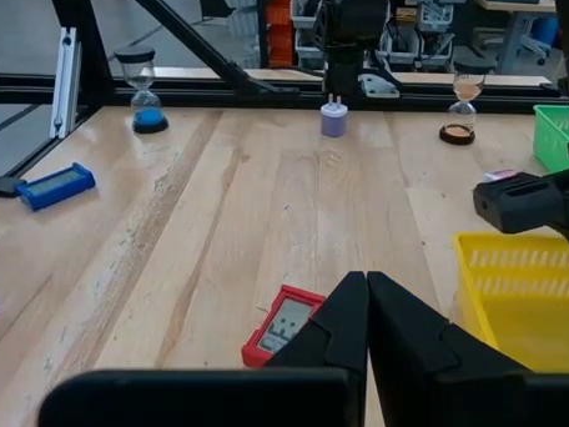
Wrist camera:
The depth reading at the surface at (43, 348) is 11.0in.
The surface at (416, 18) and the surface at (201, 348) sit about 83.3in from each other.
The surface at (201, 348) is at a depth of 10.7in.
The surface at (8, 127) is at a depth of 22.8in.
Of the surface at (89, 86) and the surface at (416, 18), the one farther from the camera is the surface at (416, 18).
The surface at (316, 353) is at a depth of 2.4in.
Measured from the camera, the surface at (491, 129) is 21.0in away.
